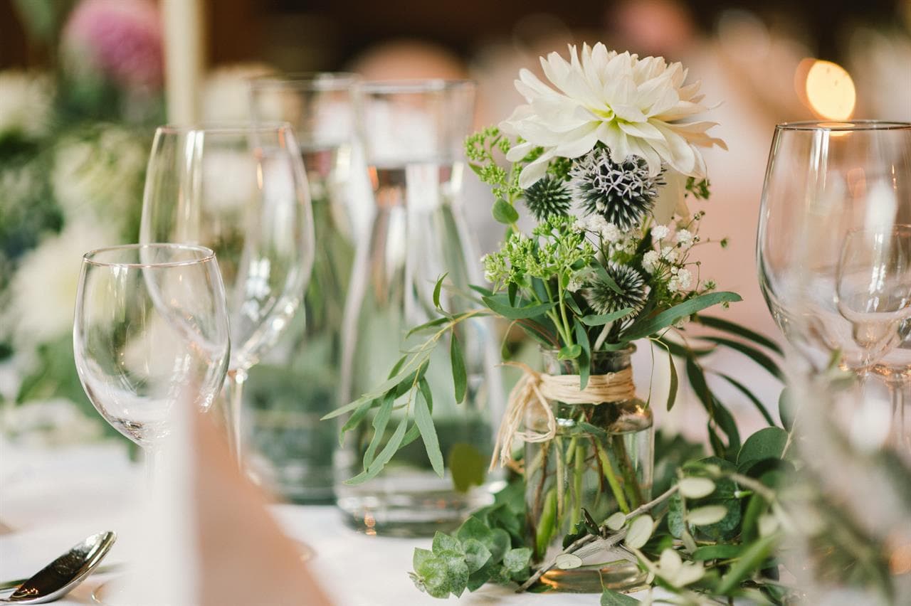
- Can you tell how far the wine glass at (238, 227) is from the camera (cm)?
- Around 83.7 cm
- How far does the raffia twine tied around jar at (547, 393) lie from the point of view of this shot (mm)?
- Around 734 mm
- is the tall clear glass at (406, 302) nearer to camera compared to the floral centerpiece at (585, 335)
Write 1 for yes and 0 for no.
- 0
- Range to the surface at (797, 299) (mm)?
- Around 715 mm
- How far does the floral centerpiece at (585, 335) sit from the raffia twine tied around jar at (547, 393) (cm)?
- Around 3.9 cm
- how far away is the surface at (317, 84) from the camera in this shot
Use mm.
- Around 903 mm
